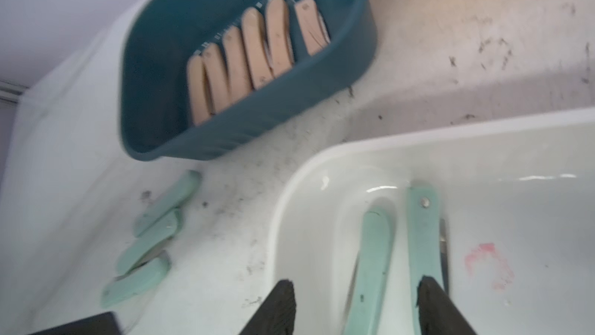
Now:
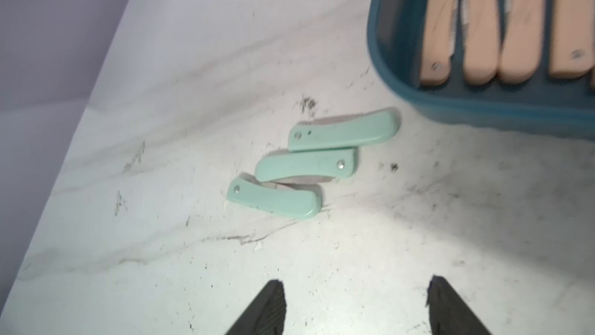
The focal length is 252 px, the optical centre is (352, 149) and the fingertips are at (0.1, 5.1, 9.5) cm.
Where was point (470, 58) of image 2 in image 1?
[216, 108]
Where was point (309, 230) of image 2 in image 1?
[166, 288]
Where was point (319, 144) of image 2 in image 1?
[152, 219]
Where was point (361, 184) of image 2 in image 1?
[189, 230]
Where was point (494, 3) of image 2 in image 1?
[221, 71]
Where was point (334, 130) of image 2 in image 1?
[159, 203]
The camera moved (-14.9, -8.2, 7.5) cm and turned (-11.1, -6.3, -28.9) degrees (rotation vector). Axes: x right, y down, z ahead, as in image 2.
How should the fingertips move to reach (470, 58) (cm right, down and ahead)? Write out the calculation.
In image 1: (216, 108)
Lens distortion: small
Corrected for the turn = (216, 108) rotated by (11.1, 6.3, 28.9) degrees = (289, 4)
Disparity in x = 289 − 470 = -181 px
Pixels from centre = 289 − 352 = -63 px
Depth = (focal length × move right − pixels from centre × move ahead) ÷ disparity = (252 × (-14.9) − (-63) × 7.5) ÷ (-181) = (-3754.8 − (-472.5)) ÷ (-181) = -3282.3 ÷ (-181) = 18.1 cm
Right of the camera ≈ 8.5 cm
Down from the camera ≈ -6.1 cm
From the fingertips = (right, down, depth) − fingertips = (8.5, -6.1, 18.1) − (0.1, 5.1, 9.5) = (8.4, -11.2, 8.6) cm
Is that point where the fingertips would close? no
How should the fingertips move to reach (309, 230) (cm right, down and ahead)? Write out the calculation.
In image 1: (166, 288)
Lens distortion: small
Corrected for the turn = (166, 288) rotated by (11.1, 6.3, 28.9) degrees = (186, 139)
Disparity in x = 186 − 309 = -123 px
Pixels from centre = 186 − 352 = -166 px
Depth = (focal length × move right − pixels from centre × move ahead) ÷ disparity = (252 × (-14.9) − (-166) × 7.5) ÷ (-123) = (-3754.8 − (-1245)) ÷ (-123) = -2509.8 ÷ (-123) = 20.4 cm
Right of the camera ≈ -3.5 cm
Down from the camera ≈ 6.1 cm
From the fingertips = (right, down, depth) − fingertips = (-3.5, 6.1, 20.4) − (0.1, 5.1, 9.5) = (-3.6, 1.0, 10.9) cm
Is that point where the fingertips would close? no
